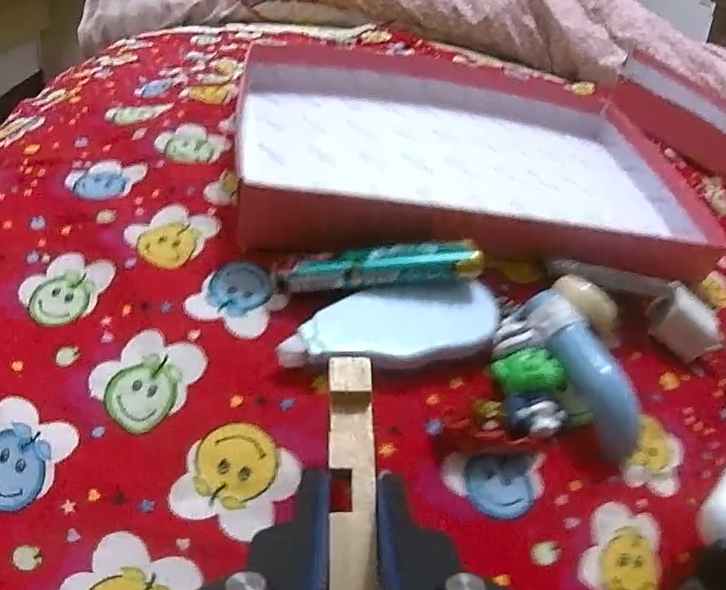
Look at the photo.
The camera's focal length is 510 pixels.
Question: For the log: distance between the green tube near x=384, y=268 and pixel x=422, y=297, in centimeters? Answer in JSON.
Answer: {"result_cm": 1.8}

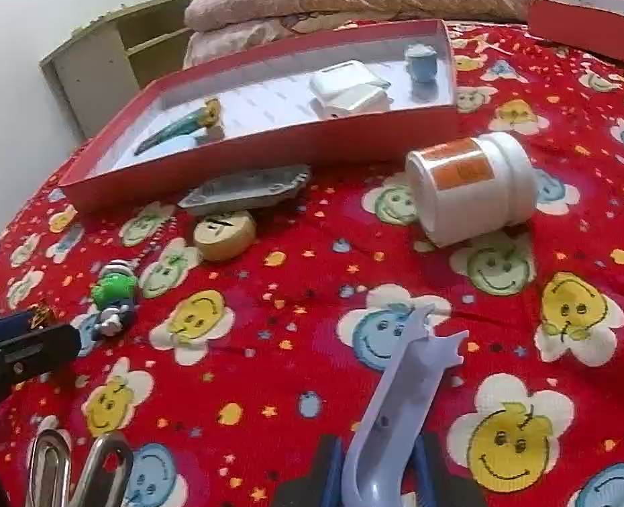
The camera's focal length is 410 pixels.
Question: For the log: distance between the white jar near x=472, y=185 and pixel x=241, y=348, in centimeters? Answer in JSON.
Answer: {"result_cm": 10.8}

